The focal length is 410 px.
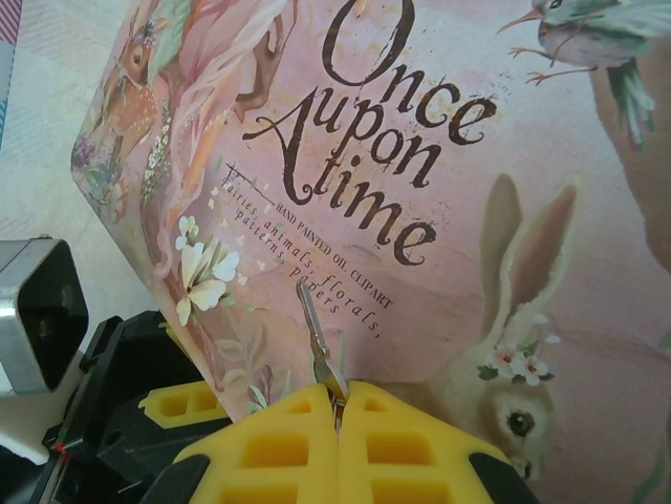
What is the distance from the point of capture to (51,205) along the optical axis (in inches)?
17.06

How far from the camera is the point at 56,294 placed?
0.481 feet

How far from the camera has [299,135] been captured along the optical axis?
11.6 centimetres

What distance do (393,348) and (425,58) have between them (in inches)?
2.62

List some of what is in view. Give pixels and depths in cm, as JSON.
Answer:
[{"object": "key", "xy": [315, 336], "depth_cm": 10.4}]

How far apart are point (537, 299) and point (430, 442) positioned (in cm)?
3.2

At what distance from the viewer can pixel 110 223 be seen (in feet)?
0.573

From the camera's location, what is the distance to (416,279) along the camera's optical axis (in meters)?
0.090

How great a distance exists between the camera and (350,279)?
3.94 inches

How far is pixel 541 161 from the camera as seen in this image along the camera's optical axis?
0.253 feet

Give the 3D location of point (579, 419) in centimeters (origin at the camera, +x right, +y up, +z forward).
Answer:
(4.2, -2.8, 6.9)

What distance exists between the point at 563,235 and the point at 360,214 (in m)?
0.044

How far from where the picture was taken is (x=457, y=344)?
83mm

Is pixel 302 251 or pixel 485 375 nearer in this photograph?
pixel 485 375

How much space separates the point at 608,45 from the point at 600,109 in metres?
0.012

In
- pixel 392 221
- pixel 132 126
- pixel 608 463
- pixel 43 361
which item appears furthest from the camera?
pixel 132 126

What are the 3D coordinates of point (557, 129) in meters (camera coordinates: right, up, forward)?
(0.042, 0.023, 0.076)

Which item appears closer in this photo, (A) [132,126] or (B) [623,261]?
(B) [623,261]
